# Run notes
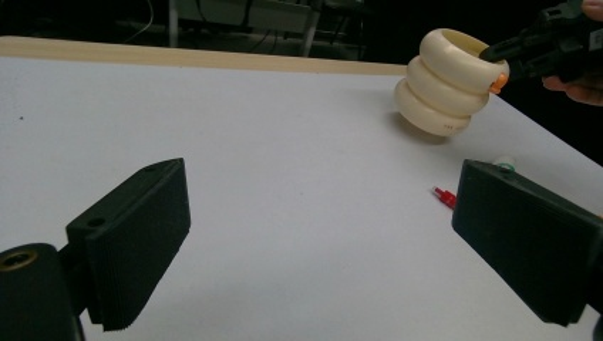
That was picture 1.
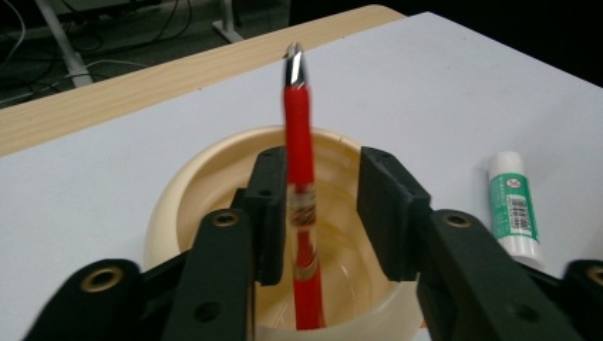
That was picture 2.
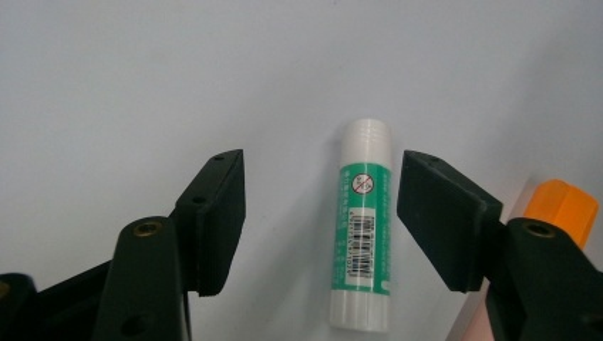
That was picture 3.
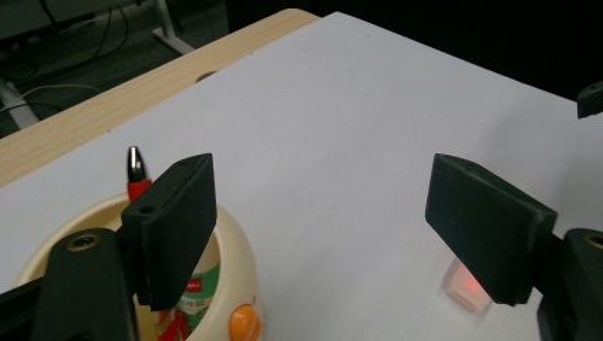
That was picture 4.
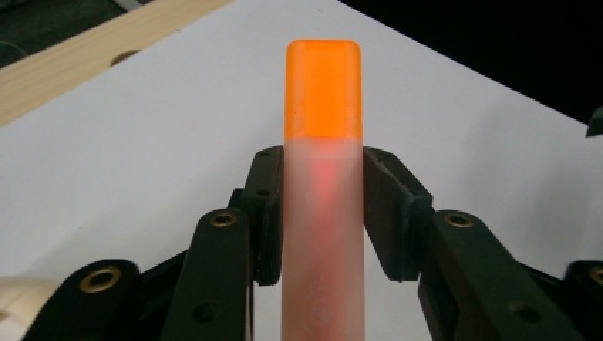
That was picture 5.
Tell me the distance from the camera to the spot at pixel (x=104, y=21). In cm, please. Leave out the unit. 132.0
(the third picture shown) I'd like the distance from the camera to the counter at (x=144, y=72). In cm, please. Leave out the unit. 18.3
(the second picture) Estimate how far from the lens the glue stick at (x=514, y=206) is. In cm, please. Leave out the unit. 20.9
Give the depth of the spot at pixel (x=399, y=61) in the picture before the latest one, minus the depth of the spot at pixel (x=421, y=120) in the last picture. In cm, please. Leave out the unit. 9.9
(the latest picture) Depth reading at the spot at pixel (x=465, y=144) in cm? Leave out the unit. 30.5
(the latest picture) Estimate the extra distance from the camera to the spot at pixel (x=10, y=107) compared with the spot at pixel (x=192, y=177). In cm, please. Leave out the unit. 3.9
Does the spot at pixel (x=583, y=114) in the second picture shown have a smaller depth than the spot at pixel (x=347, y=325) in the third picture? No.
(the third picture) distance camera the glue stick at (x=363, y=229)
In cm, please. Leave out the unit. 13.1
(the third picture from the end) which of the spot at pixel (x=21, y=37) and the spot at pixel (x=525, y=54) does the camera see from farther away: spot at pixel (x=525, y=54)
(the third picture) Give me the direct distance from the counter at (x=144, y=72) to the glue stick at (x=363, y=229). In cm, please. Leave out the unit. 15.5
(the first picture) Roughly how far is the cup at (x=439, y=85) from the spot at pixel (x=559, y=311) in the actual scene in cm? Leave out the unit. 34.5
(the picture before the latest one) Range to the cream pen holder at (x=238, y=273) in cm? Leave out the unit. 13.1
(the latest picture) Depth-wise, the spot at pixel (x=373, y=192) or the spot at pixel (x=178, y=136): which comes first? spot at pixel (x=373, y=192)
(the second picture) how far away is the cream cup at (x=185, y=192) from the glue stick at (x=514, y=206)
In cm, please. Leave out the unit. 21.2
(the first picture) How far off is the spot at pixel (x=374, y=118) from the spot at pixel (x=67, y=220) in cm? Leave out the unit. 34.4
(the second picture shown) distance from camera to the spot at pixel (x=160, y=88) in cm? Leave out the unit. 33.3
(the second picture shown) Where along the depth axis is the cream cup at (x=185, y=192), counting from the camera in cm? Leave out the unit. 10.8
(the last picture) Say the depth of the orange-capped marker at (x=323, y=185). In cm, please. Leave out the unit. 8.4
